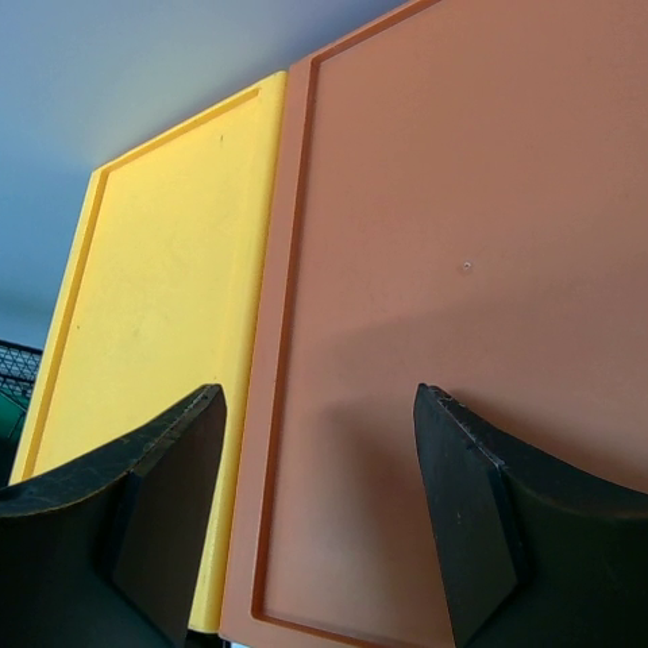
Does aligning the hand with the yellow drawer seen at (155, 309) involve moving right? (yes/no)
no
Find the distance between the yellow drawer seen at (155, 309) and the camera.
10.3 inches
